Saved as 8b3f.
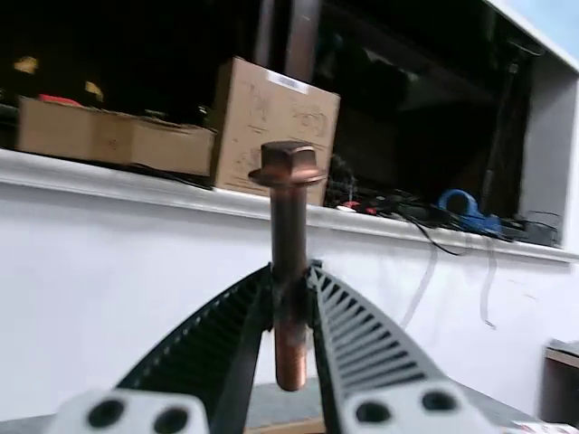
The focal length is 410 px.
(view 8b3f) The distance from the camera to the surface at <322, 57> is 0.712 metres.
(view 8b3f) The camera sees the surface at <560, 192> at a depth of 1.066 metres.
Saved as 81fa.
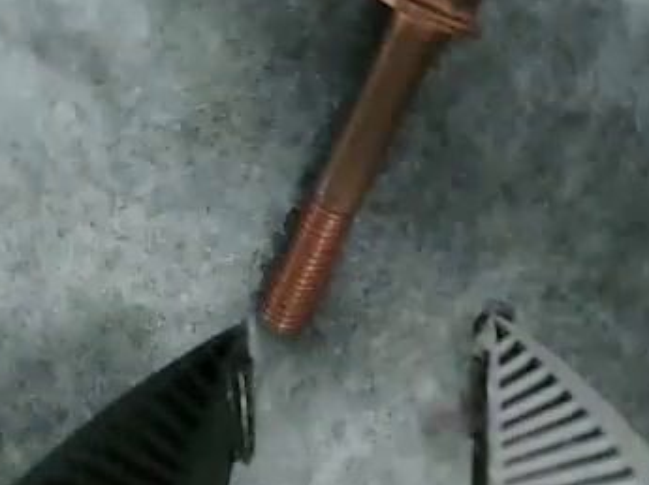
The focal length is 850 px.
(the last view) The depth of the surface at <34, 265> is 0.179 metres.
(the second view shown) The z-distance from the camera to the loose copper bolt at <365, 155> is 0.160 metres.
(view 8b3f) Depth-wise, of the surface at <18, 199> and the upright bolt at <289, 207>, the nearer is the upright bolt at <289, 207>.
